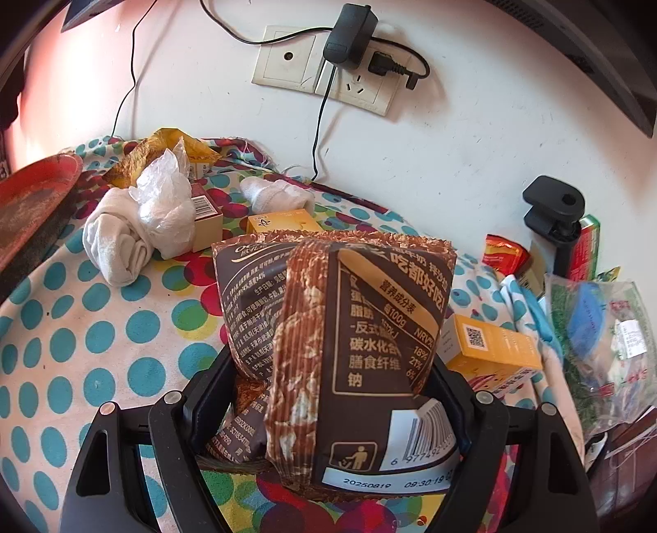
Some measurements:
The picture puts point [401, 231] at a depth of 11 inches.
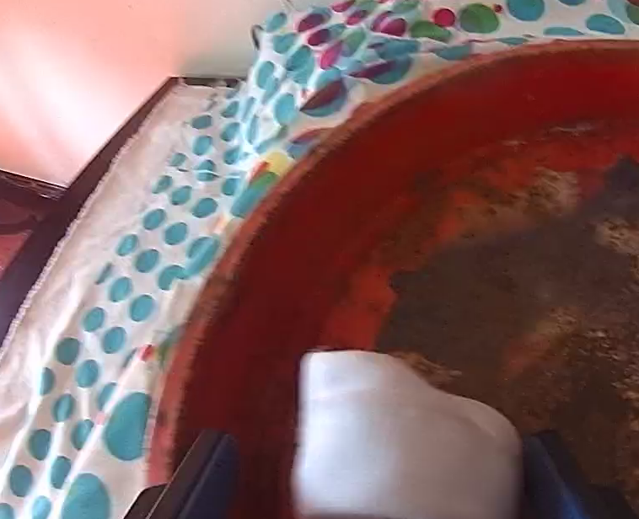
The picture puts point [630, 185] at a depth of 7 inches.
